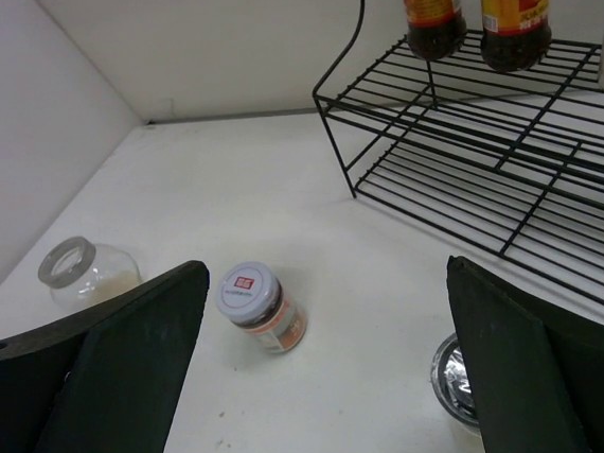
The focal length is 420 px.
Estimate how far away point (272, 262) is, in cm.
54.2
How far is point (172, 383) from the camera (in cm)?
11.7
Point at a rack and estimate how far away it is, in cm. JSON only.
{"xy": [552, 177], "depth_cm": 49.1}
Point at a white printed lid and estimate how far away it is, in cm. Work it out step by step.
Location: (248, 290)
Edge pixels: (225, 314), (270, 269)
Size in pixels = √((270 − 225)² + (314 − 269)²) = 64 px
Physical size ≈ 5.9 cm
Distance = focal length × physical size ÷ size in pixels = 420 × 5.9 ÷ 64 = 38.7 cm
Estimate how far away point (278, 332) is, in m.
0.42
